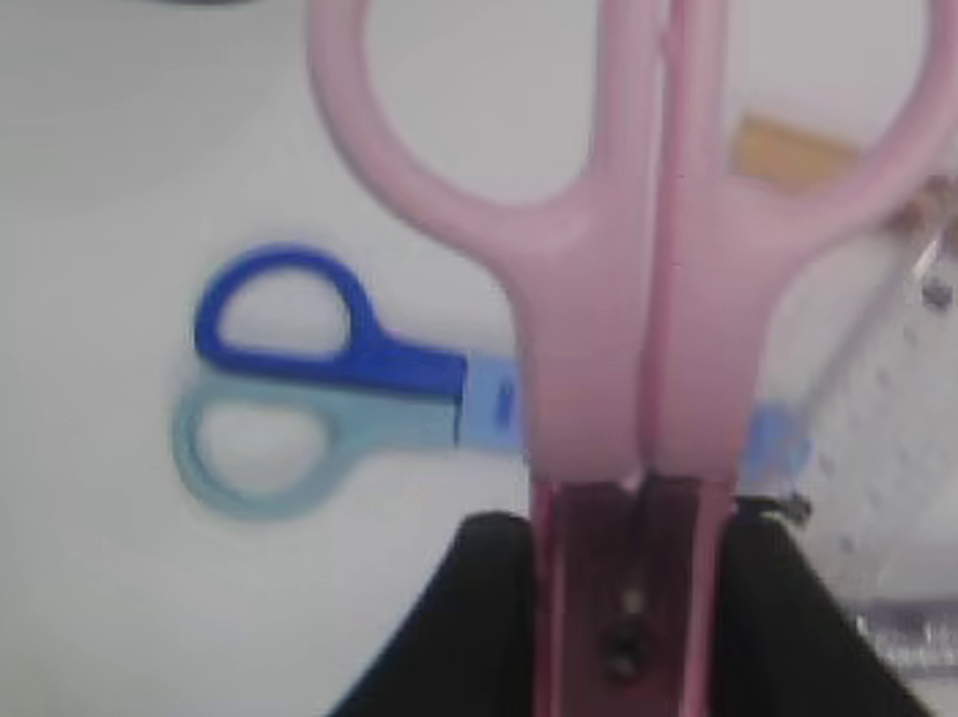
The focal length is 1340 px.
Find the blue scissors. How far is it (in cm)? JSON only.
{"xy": [387, 389], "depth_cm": 25.7}
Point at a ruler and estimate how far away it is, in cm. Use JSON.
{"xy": [899, 403], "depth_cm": 26.4}
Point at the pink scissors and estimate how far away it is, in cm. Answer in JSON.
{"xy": [661, 258], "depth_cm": 10.8}
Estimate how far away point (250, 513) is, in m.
0.254
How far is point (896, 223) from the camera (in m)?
0.272
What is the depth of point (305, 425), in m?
0.260
